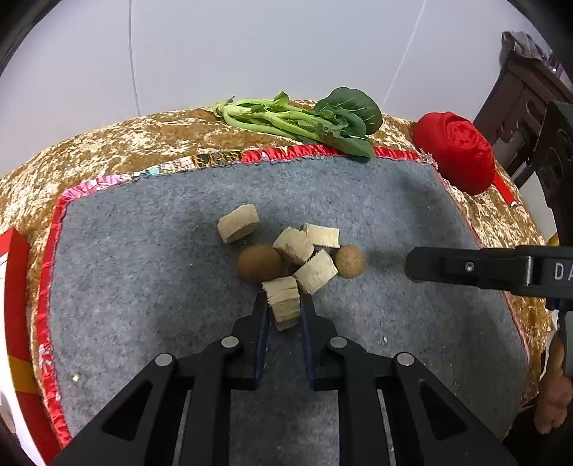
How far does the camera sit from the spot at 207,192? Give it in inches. From where the picture was taken, the spot at 207,192 is about 6.0 inches away.
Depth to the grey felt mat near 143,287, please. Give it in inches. The range from the camera to the grey felt mat near 143,287 is 4.4 inches.
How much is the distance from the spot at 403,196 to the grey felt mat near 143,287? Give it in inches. From the spot at 403,196 to the grey felt mat near 143,287 it is 9.2 inches.
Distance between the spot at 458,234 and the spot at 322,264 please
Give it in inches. Taking depth into account, the spot at 458,234 and the spot at 322,264 are 7.4 inches apart.
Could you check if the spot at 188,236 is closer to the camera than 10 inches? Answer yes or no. Yes.
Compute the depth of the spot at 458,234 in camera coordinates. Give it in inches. The camera is separated from the spot at 458,234 by 7.6 inches.
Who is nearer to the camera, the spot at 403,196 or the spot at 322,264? Between the spot at 403,196 and the spot at 322,264, the one that comes first in depth is the spot at 322,264.
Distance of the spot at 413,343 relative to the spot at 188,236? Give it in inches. From the spot at 188,236 to the spot at 413,343 it is 6.9 inches.
